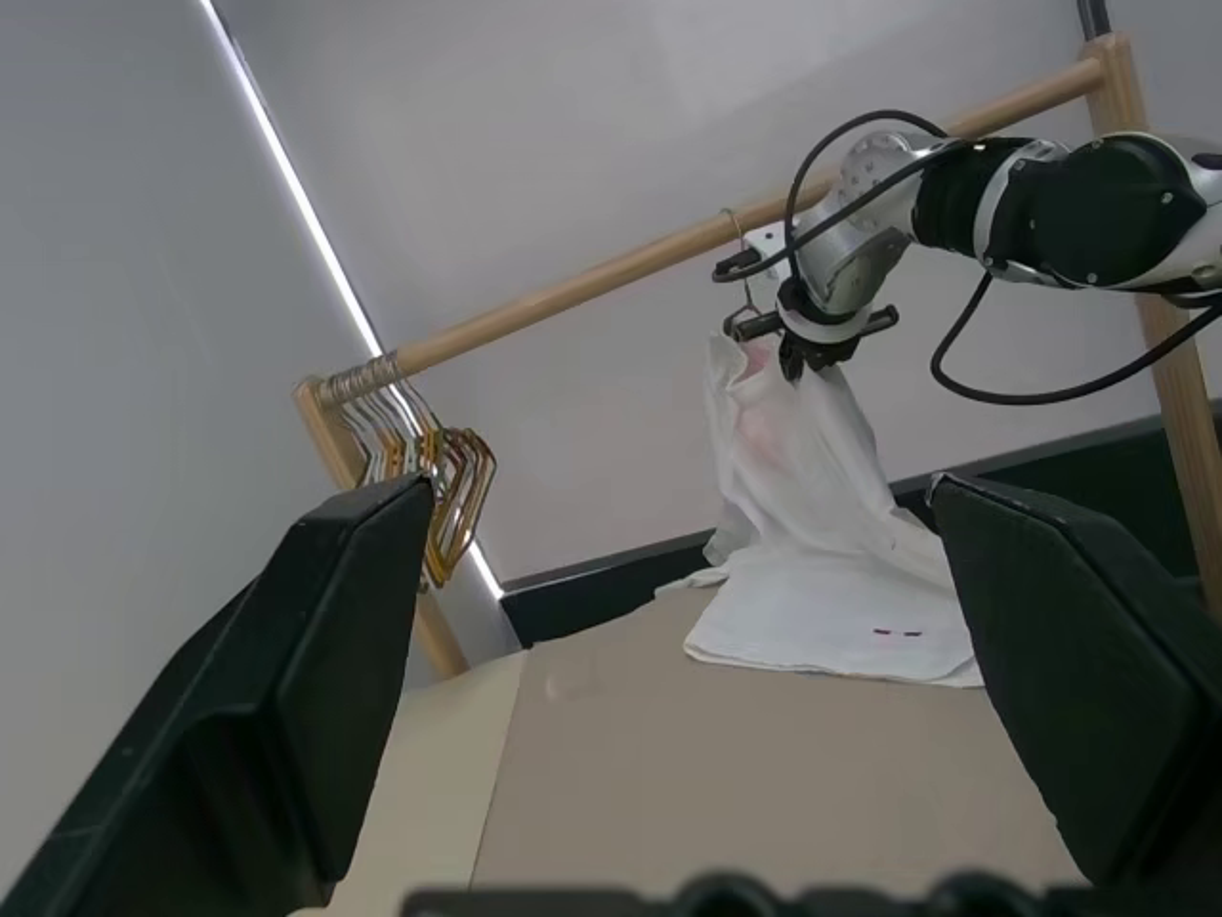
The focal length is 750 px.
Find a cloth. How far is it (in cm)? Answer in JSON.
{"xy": [837, 587], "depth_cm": 60.9}
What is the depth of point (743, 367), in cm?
65.1
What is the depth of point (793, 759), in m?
0.453
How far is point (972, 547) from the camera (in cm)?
9.5
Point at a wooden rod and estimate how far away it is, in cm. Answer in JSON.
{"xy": [1117, 109], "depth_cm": 58.3}
